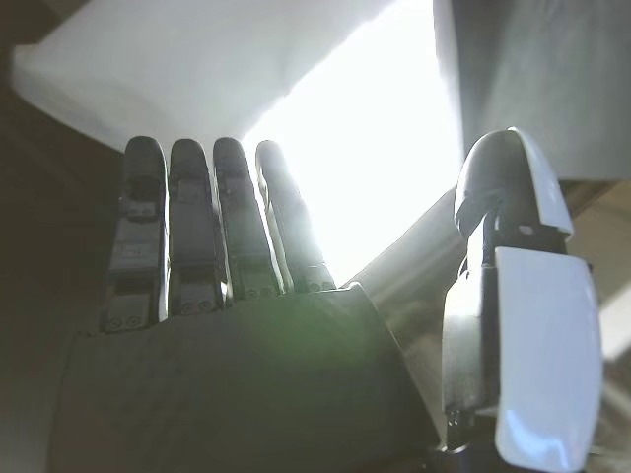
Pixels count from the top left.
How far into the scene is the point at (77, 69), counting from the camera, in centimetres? about 40.3 centimetres
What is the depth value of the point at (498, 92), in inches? about 29.5 inches
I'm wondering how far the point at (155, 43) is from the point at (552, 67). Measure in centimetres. about 74.7 centimetres
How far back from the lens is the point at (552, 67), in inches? about 24.5 inches
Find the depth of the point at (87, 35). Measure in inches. about 15.3 inches
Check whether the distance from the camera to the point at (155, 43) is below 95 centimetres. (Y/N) Y
